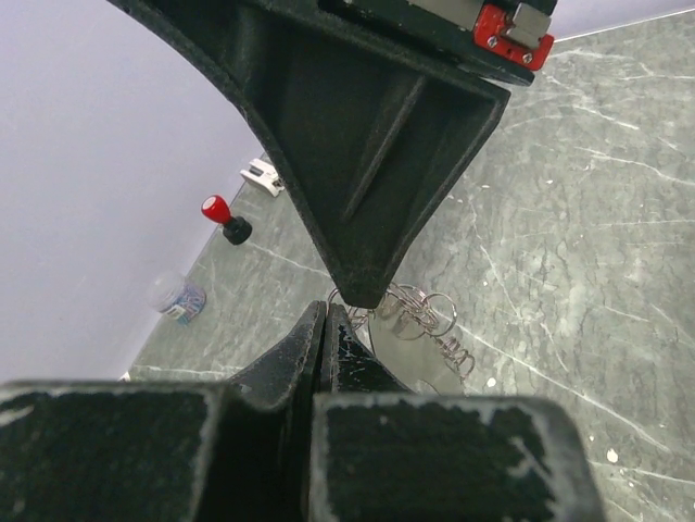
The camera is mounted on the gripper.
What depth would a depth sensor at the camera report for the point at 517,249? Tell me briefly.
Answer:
Close to 41.1 cm.
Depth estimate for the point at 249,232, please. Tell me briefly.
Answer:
Roughly 64.3 cm from the viewpoint.
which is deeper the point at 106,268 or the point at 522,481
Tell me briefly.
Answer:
The point at 106,268, I'd say.
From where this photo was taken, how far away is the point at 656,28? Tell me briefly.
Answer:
49.4 cm.
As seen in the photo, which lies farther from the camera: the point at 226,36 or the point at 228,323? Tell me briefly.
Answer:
The farther one is the point at 228,323.
